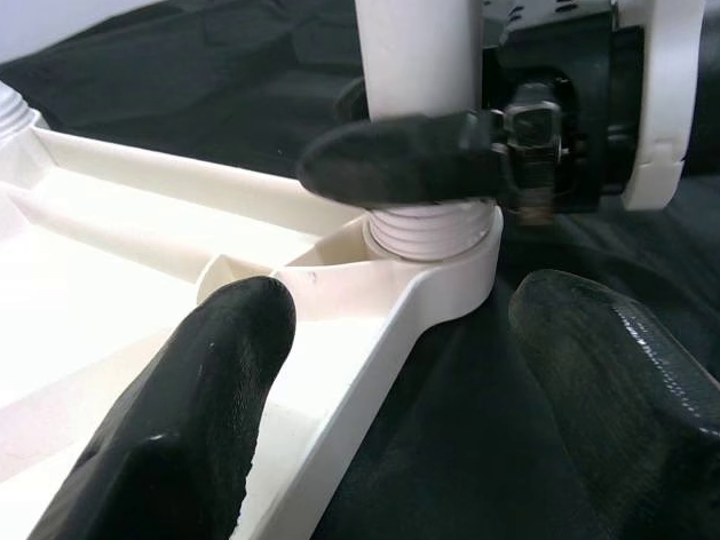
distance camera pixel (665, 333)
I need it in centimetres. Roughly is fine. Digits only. 7
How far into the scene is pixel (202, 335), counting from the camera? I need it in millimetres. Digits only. 71
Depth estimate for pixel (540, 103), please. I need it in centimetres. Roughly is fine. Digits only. 11
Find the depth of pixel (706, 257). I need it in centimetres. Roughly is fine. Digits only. 21
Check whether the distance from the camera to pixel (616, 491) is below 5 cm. No
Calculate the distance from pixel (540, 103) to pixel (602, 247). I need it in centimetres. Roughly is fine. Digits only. 14
